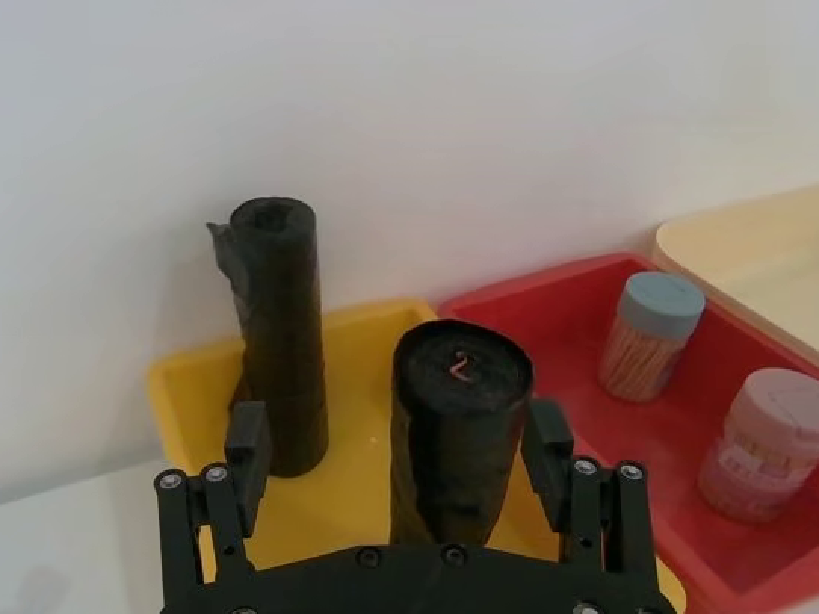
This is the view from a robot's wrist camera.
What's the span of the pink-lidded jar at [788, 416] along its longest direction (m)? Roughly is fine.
It measures roughly 0.09 m.

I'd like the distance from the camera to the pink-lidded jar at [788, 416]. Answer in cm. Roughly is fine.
That's 31 cm.

